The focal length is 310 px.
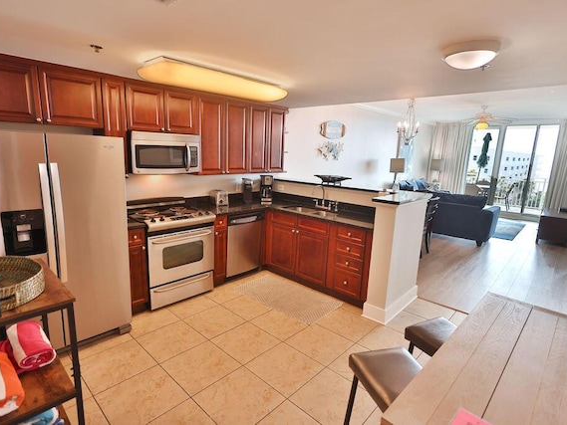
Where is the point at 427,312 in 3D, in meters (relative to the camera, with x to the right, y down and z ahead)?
(1.55, 1.07, 3.44)

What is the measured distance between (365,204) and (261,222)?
132 centimetres

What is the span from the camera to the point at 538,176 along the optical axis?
8.51 metres

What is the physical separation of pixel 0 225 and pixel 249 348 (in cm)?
199

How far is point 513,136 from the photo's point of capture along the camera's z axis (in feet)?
28.9

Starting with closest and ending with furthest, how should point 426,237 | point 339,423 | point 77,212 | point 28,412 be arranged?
point 28,412, point 339,423, point 77,212, point 426,237

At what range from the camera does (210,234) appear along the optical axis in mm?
3465

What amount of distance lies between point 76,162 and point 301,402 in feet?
7.65

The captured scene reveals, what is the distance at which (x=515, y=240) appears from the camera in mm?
6459

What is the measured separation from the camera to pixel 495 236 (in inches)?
264

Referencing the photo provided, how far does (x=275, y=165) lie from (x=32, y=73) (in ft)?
9.26

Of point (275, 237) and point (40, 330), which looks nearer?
point (40, 330)

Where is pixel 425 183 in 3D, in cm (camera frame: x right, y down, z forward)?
(403, -83, 914)

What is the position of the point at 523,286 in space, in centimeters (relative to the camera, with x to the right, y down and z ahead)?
(315, 97, 425)

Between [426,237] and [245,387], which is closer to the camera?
[245,387]

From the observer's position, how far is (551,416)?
3.38ft

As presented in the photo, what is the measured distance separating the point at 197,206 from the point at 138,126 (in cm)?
128

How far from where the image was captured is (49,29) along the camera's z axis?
182 cm

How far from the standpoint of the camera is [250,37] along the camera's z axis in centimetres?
192

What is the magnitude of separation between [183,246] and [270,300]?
44.1 inches

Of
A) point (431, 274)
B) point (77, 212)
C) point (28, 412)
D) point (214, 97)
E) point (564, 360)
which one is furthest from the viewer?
point (431, 274)

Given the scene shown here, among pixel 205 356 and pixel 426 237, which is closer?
pixel 205 356

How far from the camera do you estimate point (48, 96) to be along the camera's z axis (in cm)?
243
